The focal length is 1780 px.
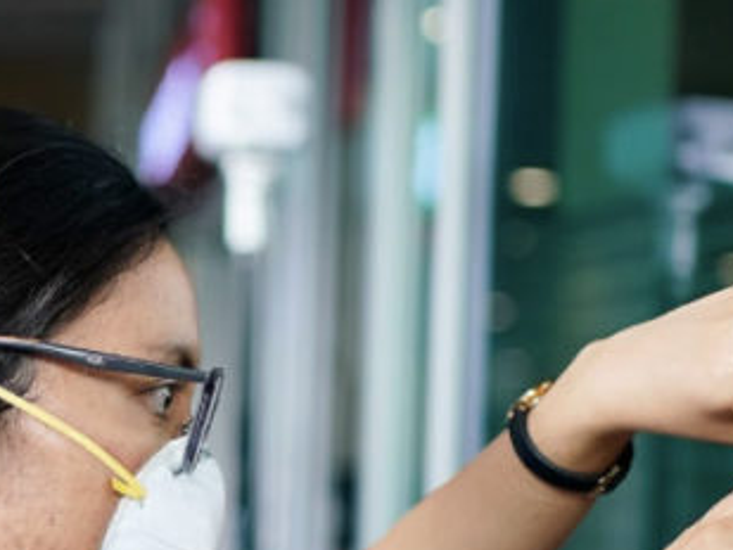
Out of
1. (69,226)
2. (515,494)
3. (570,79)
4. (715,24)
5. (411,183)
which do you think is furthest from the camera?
(411,183)

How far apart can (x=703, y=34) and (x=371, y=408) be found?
1.76m

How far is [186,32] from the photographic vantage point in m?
6.84

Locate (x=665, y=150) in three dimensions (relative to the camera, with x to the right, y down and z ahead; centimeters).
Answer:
(44, -18, 275)

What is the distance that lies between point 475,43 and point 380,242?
733mm

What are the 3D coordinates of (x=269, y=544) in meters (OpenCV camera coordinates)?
(-0.31, 0.87, 5.75)

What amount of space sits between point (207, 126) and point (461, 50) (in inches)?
68.0

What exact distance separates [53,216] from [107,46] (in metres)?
11.7

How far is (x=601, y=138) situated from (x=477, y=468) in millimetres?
1612

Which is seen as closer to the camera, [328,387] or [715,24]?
[715,24]

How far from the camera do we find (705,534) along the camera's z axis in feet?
3.44

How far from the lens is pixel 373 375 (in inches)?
164

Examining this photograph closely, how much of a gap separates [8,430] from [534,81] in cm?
226

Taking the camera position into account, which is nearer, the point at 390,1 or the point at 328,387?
the point at 390,1

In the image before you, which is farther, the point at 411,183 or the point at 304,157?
the point at 304,157

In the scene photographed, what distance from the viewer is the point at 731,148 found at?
248 cm

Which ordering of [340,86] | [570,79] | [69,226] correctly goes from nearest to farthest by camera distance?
[69,226]
[570,79]
[340,86]

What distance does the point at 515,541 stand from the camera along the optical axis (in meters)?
1.51

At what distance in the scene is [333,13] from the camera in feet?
16.8

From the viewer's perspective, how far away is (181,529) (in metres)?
1.26

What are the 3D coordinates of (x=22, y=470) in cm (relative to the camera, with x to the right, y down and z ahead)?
(-24, 14, 123)

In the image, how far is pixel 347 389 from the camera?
184 inches

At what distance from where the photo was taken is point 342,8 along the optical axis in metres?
4.96
